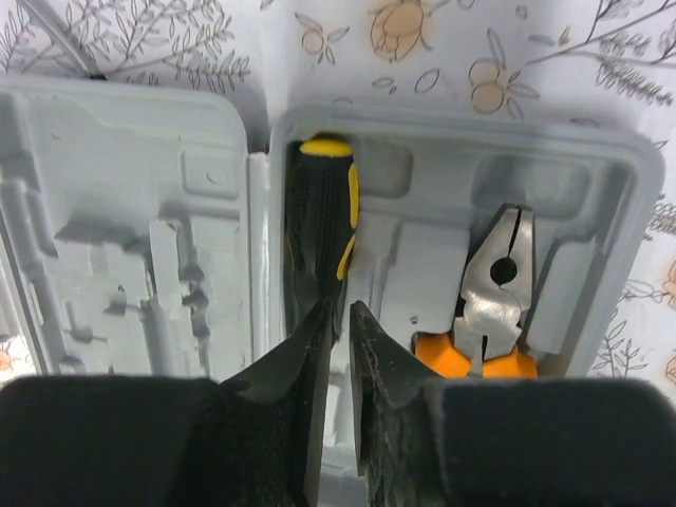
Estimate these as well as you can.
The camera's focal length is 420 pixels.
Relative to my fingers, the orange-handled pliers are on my right.
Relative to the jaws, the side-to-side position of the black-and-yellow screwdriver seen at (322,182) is 0.6 centimeters left.
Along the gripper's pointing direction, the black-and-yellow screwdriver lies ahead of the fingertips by 2.5 centimeters.
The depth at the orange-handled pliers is 15.5 centimeters.
